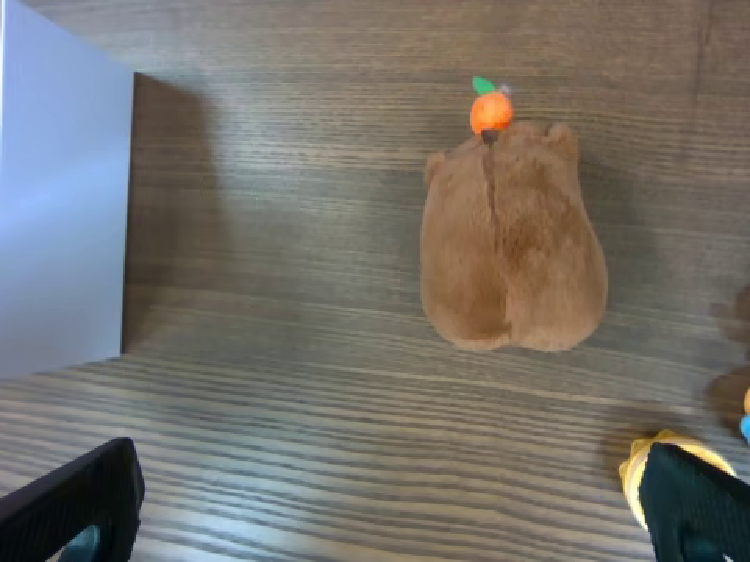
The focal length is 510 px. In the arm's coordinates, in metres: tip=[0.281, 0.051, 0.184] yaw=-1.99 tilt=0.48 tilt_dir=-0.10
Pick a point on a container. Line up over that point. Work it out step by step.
Container: pixel (57, 219)
Going straight down, the gripper lands at: (454, 348)
Error right in the image ≈ -0.213 m
Error up in the image ≈ 0.073 m
Image right, in the arm's axes = (cos(yaw), sin(yaw)) = (cos(-1.99), sin(-1.99)) = (-0.407, -0.913)
Image up, in the arm's axes = (-sin(yaw), cos(yaw)) = (0.913, -0.407)
Move = error right * image right + error up * image up = -0.213 * (-0.407, -0.913) + 0.073 * (0.913, -0.407) = (0.153, 0.165) m
Target = tip + move = (0.281, 0.051) + (0.153, 0.165) = (0.434, 0.216) m
Distance to move = sqrt(0.153^2 + 0.165^2) = 0.225 m
Lined up before moving (within 0.02 m)? 0.225 >= 0.02, so no
